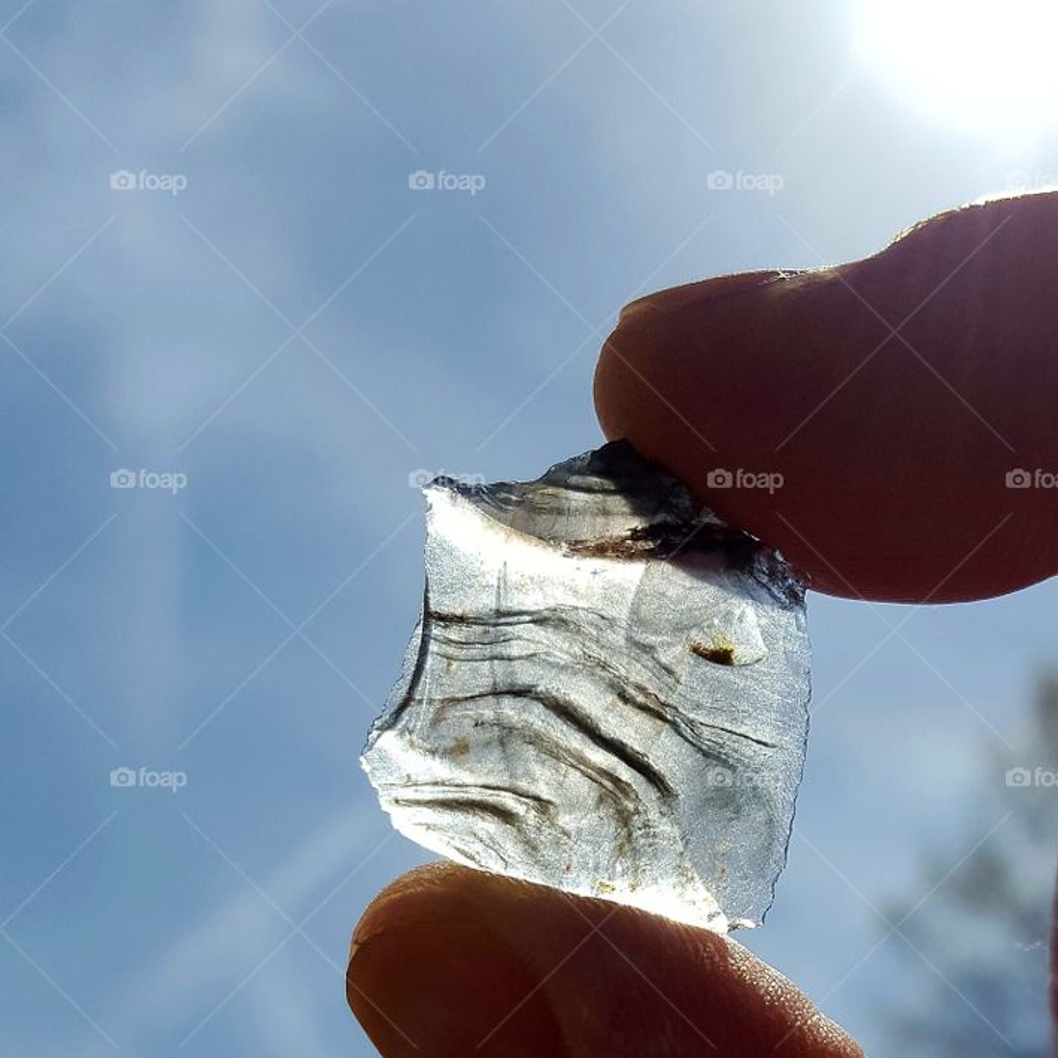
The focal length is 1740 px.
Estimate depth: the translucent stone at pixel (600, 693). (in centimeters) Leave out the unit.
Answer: 8.7
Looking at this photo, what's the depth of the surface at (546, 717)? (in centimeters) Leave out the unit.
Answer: 8.7
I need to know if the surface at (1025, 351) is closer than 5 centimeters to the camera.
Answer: No.
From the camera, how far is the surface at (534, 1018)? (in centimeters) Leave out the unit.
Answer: 7.0
